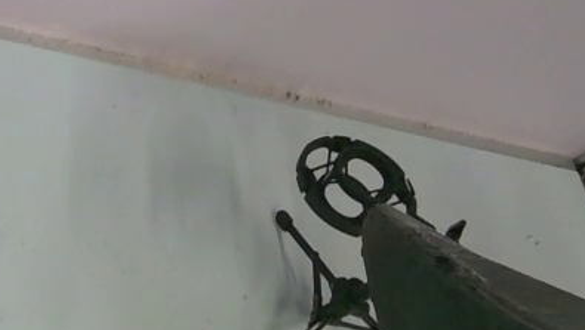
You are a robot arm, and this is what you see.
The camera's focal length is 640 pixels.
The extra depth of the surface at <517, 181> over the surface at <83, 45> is 27.5 cm.
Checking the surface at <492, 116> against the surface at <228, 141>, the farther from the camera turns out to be the surface at <492, 116>.
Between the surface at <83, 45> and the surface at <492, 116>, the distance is 56.3 cm.
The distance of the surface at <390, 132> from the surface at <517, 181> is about 21.1 cm.
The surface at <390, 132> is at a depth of 86.2 cm.
